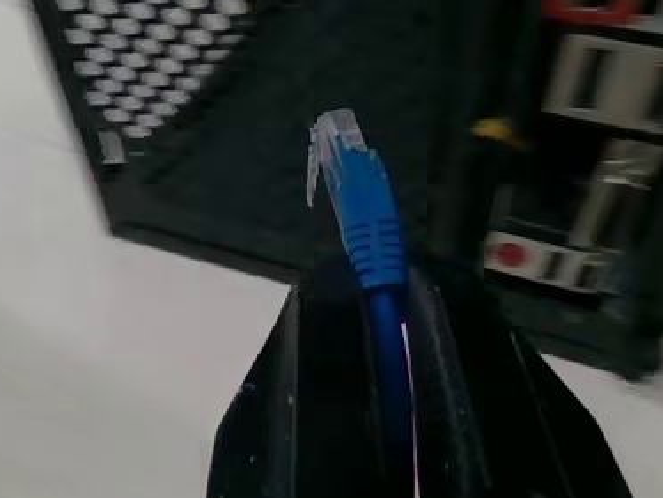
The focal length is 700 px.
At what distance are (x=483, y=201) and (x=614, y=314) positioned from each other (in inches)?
2.05

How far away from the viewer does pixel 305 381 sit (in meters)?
0.069

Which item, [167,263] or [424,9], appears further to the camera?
[167,263]

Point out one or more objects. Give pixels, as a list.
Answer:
- blue ethernet cable (367, 220)

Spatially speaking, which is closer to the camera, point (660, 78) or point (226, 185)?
point (660, 78)

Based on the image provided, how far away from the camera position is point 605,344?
0.690ft

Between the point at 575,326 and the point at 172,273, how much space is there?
13.2 centimetres

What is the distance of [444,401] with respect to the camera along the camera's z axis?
2.67 inches

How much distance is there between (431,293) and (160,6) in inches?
5.00

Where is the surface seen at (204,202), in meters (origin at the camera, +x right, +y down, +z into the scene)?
(-0.041, -0.015, 0.223)

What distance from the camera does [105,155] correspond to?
21.9 centimetres

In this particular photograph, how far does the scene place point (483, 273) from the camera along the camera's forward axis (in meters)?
0.210

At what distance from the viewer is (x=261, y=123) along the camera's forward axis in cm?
19.4

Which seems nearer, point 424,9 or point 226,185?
point 424,9

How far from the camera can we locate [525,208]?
188 millimetres

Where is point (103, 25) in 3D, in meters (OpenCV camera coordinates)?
(-0.061, -0.060, 0.182)

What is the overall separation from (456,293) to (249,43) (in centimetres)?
11.7

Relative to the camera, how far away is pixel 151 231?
23.9 cm
